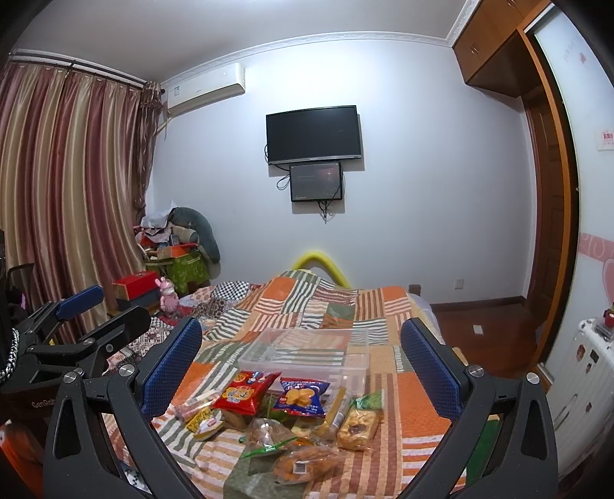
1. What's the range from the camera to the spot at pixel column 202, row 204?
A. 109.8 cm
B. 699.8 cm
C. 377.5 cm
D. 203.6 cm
D
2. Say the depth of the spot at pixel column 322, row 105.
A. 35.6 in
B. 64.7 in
B
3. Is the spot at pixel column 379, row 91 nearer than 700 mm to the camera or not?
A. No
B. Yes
A
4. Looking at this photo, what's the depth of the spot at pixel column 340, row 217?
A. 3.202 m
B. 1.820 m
B
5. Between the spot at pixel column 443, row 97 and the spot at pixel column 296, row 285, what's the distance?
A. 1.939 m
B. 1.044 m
A
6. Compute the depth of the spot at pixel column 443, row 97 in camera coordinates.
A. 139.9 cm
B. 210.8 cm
A
